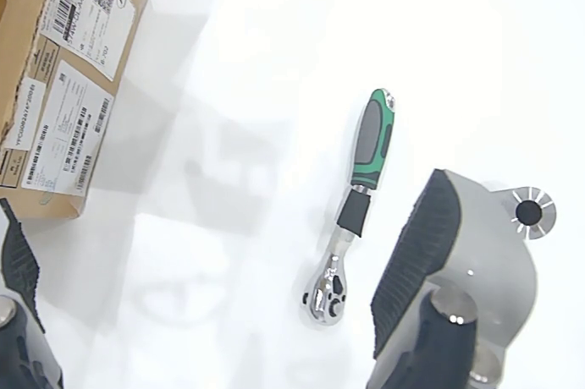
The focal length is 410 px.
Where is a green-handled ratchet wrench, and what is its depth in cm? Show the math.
Pixel: (325, 298)
Opposite edges: (317, 323), (383, 88)
Apparent size = sqrt((383 - 317)**2 + (323 - 88)**2) = 244 px
Actual size ~ 20.4 cm
Depth = focal length * actual size / apparent size = 410 * 20.4 / 244 = 34.3 cm
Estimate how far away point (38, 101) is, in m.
0.284
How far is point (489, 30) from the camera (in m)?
0.357
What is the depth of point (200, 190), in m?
0.378
